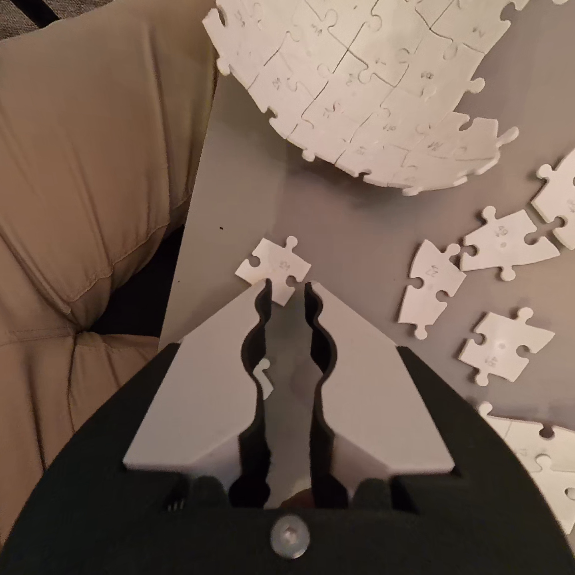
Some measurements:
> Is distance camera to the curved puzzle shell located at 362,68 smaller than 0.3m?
yes
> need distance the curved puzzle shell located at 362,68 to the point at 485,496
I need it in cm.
about 16.0cm
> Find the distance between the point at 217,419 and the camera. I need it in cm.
about 7.0cm
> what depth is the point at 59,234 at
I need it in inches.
about 10.2in
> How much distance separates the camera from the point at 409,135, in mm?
about 141mm
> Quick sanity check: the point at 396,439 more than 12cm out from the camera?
no
